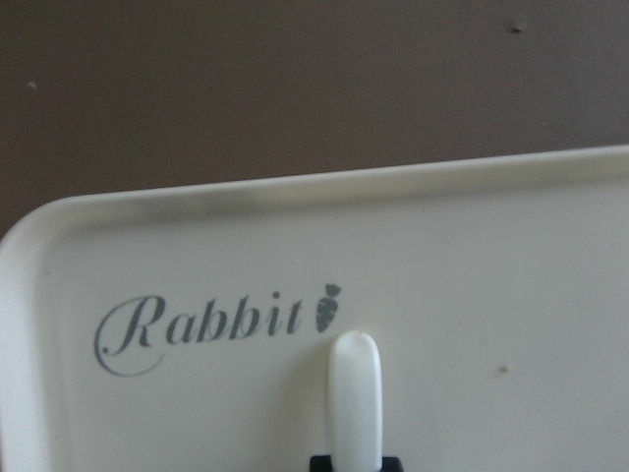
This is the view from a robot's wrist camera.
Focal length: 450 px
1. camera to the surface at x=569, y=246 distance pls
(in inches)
The depth is 6.2 in.
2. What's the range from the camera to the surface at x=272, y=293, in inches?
Around 6.2 in.
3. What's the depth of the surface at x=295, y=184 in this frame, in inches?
Roughly 6.0 in.
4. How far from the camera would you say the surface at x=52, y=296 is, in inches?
Roughly 6.2 in.
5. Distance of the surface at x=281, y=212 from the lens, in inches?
Maybe 6.2 in.
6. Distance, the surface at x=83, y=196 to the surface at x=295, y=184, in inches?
Straight line: 2.7 in.
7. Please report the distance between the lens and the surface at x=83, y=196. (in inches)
Its depth is about 5.9 in.
